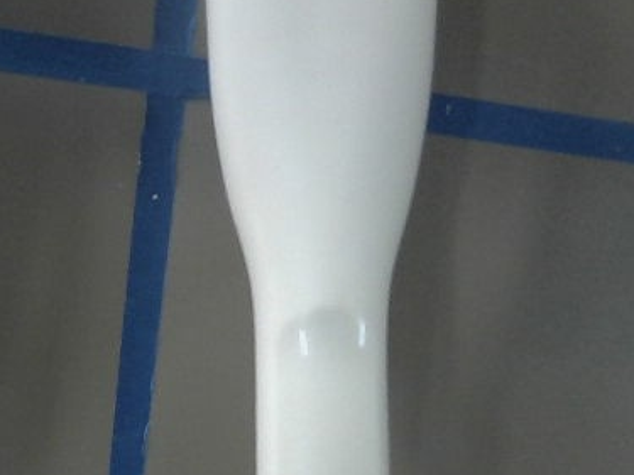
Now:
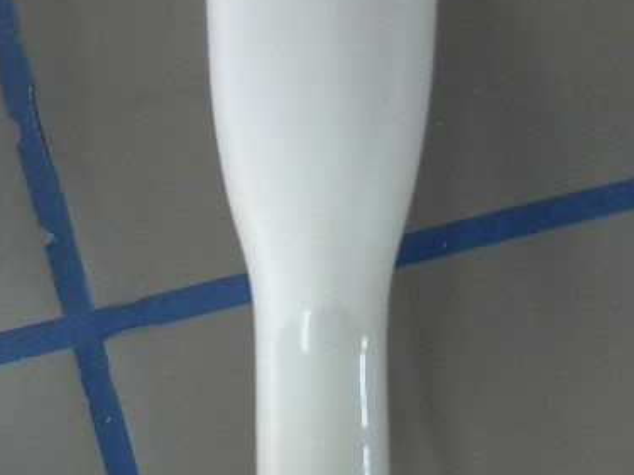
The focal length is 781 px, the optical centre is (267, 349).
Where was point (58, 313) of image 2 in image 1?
[147, 43]
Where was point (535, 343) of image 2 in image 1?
out of view
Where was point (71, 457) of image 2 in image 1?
[96, 224]
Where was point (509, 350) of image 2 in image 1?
[629, 298]
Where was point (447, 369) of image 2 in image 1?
[554, 292]
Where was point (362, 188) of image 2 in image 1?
moved
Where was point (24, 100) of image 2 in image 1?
out of view
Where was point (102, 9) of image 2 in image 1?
out of view
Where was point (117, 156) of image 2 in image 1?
out of view
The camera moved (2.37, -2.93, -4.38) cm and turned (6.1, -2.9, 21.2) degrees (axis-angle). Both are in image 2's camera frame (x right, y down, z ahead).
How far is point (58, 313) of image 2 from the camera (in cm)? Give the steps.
In image 1: (147, 43)
Lens distortion: small
With the camera's turn undone = (147, 43) rotated by (-6.1, 2.9, -21.2) degrees = (106, 190)
Shift in y = 190 - 313 = -123 px
Pixels from centre = 190 - 349 = -159 px
Depth = (focal length * move down - pixels from centre * move ahead) / shift = (781 * (-2.93) - (-159) * (-4.38)) / (-123) = (-2288.33 - 696.42) / (-123) = -2984.75 / (-123) = 24.3 cm
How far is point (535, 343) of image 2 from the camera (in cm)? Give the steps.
In image 1: out of view, so can't triangulate
Estimated depth ~ 25.8 cm
